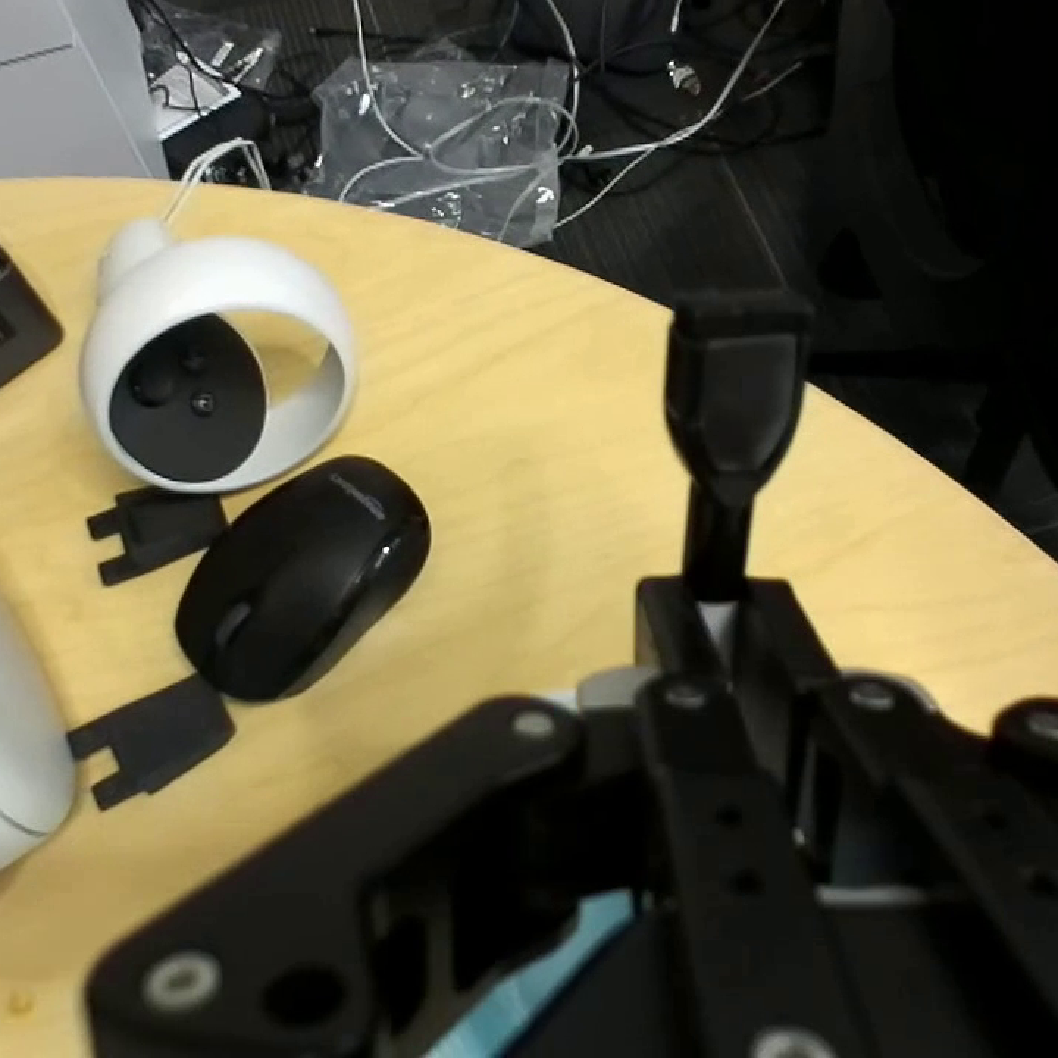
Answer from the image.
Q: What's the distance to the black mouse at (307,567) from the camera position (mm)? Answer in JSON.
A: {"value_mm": 354}
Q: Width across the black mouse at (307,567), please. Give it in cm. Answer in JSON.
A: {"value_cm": 5.8}
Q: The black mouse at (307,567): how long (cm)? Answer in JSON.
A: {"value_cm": 9.3}
